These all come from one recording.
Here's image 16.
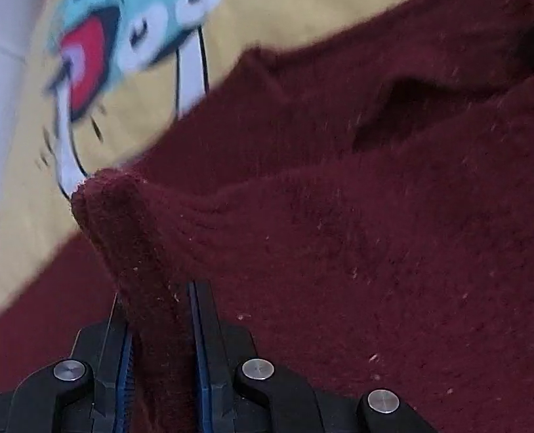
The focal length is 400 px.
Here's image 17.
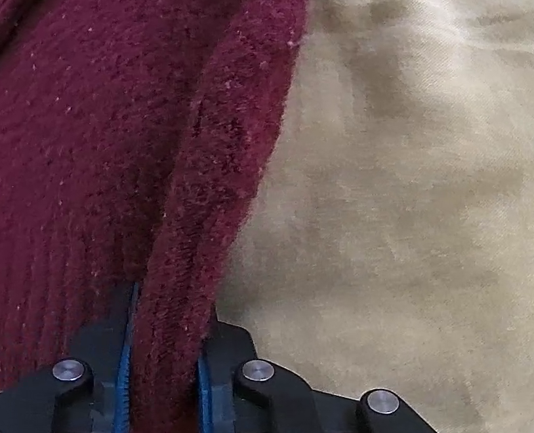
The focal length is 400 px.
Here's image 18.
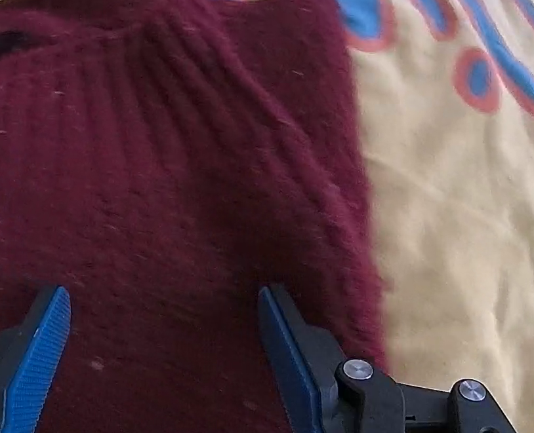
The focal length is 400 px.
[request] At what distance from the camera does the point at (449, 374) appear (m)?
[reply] 0.140m
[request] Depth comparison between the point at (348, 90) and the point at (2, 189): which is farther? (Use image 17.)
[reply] the point at (2, 189)
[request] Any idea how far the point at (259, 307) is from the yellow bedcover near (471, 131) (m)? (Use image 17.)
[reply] 0.069m
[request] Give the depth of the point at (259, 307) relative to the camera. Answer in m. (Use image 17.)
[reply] 0.105m
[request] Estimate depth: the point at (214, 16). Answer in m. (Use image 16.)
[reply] 0.304m
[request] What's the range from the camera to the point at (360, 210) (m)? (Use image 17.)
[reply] 0.098m
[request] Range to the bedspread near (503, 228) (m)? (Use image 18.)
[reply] 0.169m
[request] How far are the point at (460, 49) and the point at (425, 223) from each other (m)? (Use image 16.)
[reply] 0.088m
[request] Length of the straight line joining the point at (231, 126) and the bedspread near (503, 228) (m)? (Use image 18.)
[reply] 0.135m
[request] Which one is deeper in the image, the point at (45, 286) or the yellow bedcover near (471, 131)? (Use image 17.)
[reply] the point at (45, 286)
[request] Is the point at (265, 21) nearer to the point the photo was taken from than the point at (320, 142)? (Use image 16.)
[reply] no
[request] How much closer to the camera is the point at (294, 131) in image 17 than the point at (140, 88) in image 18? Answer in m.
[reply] 0.045m
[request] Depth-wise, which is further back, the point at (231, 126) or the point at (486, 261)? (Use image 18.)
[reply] the point at (486, 261)
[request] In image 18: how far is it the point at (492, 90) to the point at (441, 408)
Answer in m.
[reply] 0.195m
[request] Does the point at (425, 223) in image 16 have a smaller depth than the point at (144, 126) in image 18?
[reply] no
